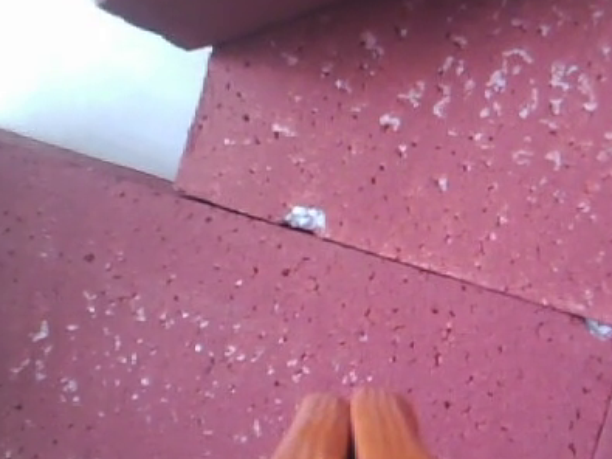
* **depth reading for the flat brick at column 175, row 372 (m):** 0.217
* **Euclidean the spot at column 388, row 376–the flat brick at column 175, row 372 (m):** 0.060
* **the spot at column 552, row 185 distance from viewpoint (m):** 0.190
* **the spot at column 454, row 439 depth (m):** 0.198
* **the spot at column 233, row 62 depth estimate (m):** 0.213
